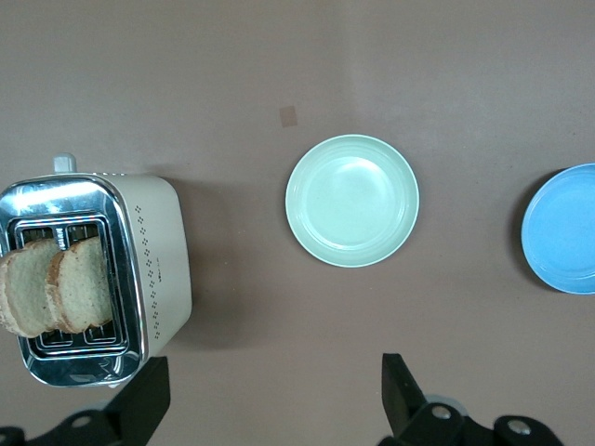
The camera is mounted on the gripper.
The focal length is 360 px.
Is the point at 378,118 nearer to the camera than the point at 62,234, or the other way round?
point at 62,234
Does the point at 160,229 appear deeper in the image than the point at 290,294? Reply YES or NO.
NO
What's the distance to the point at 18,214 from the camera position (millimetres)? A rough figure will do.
396
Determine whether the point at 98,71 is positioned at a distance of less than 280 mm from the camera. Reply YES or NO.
NO
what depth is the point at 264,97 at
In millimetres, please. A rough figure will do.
546
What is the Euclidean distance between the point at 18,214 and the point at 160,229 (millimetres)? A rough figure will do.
152
